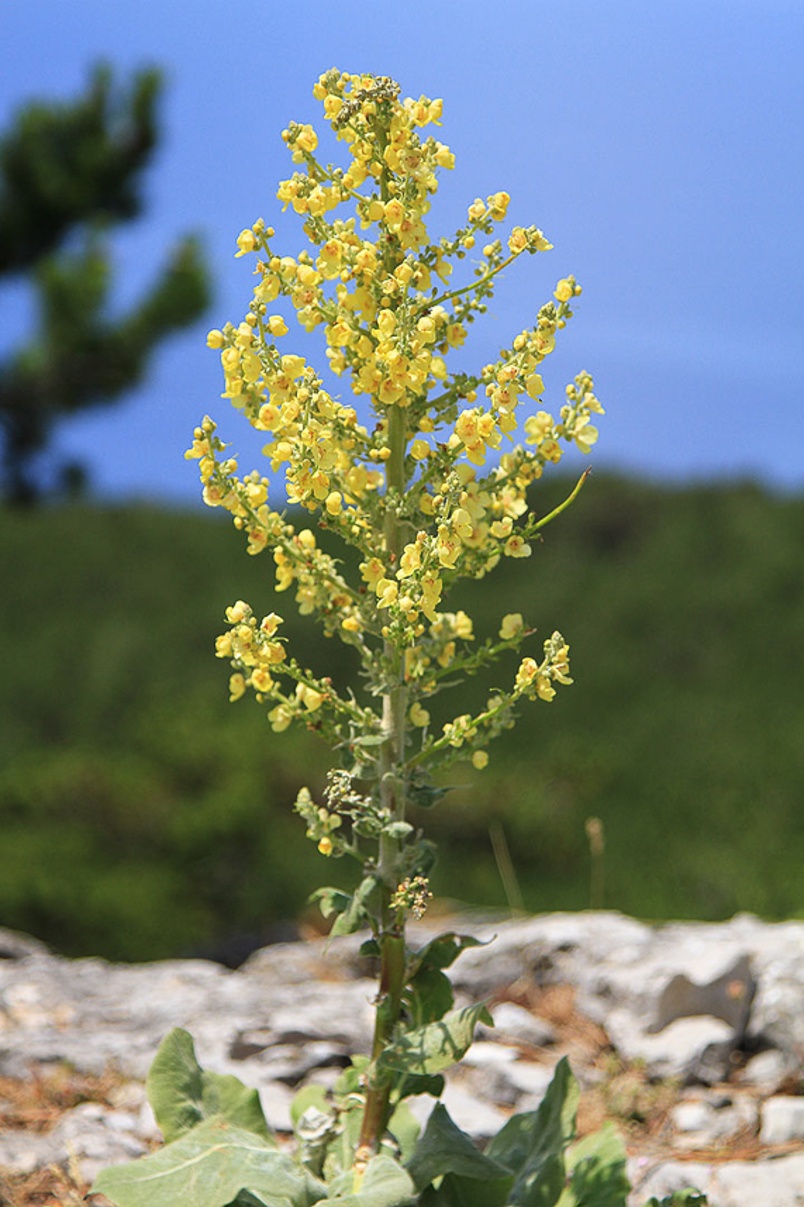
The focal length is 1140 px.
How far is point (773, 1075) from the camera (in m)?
3.35
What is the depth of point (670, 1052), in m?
3.39
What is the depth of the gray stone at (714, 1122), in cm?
314.8
